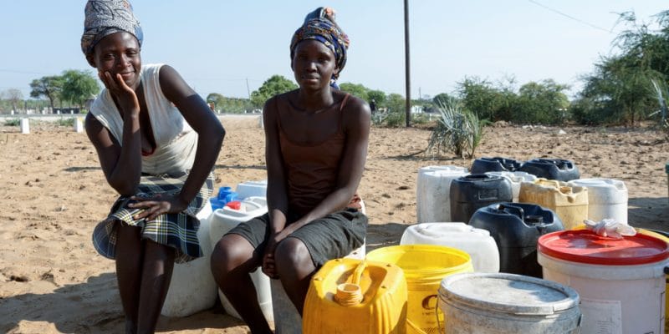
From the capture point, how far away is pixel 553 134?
13.8 meters

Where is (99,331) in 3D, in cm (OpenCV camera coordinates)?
(-116, 82, 266)

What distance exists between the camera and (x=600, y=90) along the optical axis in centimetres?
1792

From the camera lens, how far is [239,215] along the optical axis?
8.54 ft

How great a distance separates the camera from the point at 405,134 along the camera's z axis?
15.0m

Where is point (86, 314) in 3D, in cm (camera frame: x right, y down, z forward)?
(-132, 78, 287)

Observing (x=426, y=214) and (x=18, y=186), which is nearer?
(x=426, y=214)

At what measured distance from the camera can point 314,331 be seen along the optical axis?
1.72 m

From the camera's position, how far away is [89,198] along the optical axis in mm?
5883

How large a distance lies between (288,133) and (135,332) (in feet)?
3.46

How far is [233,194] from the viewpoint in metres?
3.25

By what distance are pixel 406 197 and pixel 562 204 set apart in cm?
298

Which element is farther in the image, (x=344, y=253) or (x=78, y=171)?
(x=78, y=171)

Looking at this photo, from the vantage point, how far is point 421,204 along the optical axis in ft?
13.4

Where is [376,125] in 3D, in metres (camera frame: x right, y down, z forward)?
(1.53, -1.50, 19.56)

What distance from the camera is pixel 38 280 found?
339 cm

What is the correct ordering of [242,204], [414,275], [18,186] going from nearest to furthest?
[414,275], [242,204], [18,186]

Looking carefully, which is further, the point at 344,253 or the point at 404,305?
the point at 344,253

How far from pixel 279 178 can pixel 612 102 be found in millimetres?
17356

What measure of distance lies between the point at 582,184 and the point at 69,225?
4.10 m

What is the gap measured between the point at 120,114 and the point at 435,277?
1.55 metres

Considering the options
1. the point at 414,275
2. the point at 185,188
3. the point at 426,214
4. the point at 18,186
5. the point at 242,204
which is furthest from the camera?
the point at 18,186

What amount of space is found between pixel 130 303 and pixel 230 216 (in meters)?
0.61
